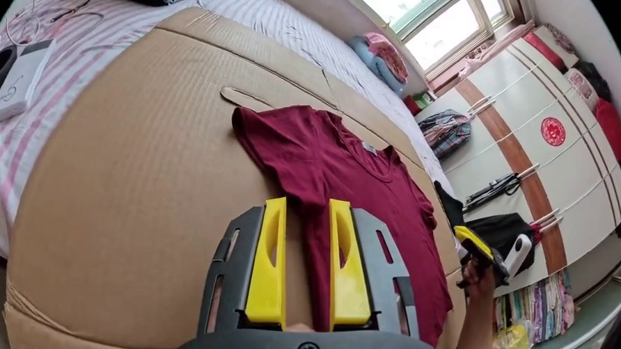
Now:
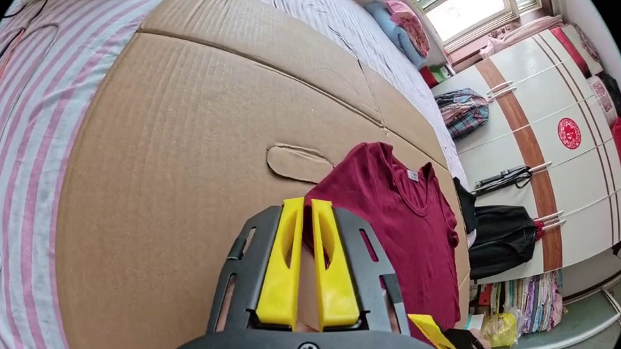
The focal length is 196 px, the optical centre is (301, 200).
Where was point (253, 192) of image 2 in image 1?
[206, 103]
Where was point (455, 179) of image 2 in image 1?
[436, 183]
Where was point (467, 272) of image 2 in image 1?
[457, 268]
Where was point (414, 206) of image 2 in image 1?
[370, 169]
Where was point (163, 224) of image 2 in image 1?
[145, 101]
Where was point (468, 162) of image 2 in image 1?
[455, 179]
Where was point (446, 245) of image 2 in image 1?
[421, 224]
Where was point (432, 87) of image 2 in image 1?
[415, 114]
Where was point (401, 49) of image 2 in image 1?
[380, 77]
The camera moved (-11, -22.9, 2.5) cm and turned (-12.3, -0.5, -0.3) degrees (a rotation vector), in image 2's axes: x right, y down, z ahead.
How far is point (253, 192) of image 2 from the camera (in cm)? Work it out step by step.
In image 1: (206, 103)
Lens distortion: too large to triangulate
Depth ≈ 23.7 cm
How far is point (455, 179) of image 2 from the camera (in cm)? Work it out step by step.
In image 1: (436, 183)
Lens distortion: too large to triangulate
Depth ≈ 112.9 cm
